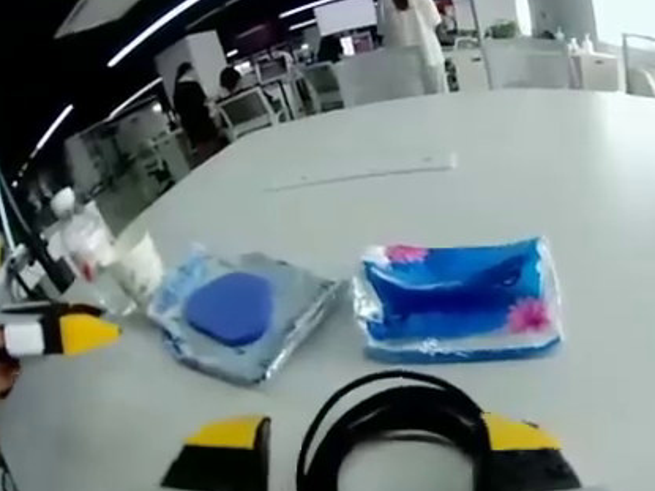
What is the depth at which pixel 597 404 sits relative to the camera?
121 mm

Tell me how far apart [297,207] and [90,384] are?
349 millimetres

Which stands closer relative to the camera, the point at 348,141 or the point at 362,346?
the point at 362,346

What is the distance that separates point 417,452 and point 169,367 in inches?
8.87

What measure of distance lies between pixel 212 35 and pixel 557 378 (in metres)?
6.304

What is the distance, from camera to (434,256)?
0.264 m

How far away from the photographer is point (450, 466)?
0.132 metres

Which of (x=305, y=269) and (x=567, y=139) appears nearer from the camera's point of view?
(x=305, y=269)

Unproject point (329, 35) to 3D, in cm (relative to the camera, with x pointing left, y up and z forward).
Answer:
(4.3, 212.2, 285.0)

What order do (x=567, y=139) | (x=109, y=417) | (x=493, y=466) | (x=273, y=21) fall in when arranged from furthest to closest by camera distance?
1. (x=273, y=21)
2. (x=567, y=139)
3. (x=109, y=417)
4. (x=493, y=466)

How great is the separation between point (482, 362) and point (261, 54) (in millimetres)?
3889

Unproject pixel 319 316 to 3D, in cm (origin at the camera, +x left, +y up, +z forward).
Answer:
(0.6, -5.1, 23.5)

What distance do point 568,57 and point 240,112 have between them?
252.1cm

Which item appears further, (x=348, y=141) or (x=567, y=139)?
(x=348, y=141)

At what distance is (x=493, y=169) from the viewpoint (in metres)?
0.384

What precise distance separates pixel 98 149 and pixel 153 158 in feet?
4.539

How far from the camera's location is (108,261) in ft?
1.099

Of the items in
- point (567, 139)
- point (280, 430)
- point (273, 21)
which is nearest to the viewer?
point (280, 430)

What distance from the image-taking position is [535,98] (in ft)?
2.168

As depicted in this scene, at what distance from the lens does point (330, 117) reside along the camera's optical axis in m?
0.950

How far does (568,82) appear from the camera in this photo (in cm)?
106.8

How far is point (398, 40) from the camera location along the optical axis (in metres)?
2.158

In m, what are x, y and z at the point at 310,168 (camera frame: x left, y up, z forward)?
(0.032, 0.138, 0.579)
